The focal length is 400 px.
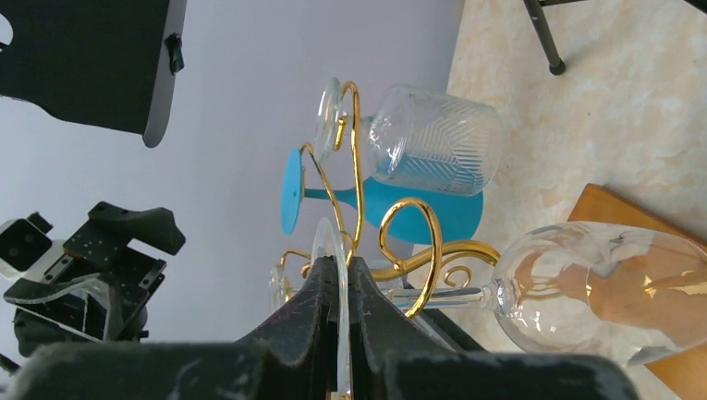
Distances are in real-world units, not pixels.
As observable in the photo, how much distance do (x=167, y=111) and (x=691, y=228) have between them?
435mm

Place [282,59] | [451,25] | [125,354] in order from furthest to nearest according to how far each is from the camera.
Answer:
1. [451,25]
2. [282,59]
3. [125,354]

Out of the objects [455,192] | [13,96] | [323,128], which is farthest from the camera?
[455,192]

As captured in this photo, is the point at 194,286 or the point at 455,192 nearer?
the point at 455,192

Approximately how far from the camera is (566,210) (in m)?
0.490

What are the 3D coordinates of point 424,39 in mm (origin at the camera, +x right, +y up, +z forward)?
(146, 330, 824)

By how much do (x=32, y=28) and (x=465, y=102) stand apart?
0.235 meters

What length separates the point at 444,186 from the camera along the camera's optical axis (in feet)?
0.917

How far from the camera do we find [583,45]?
1.634 feet

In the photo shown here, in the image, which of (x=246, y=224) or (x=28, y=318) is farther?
(x=246, y=224)

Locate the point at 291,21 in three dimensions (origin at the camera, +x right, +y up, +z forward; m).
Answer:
(-0.115, 0.330, 0.743)

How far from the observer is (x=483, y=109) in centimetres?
27.5

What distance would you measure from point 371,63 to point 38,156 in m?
0.614

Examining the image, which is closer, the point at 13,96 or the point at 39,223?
the point at 13,96

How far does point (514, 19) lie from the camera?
63.2cm

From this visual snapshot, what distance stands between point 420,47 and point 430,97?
0.619m

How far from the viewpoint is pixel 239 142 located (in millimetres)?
754

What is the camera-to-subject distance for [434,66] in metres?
0.840

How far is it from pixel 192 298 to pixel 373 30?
2.088 ft

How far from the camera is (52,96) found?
15.2cm

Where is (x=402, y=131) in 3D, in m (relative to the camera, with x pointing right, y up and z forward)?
(0.032, 0.044, 0.259)

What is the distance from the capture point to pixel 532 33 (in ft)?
1.922

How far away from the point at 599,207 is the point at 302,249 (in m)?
0.553
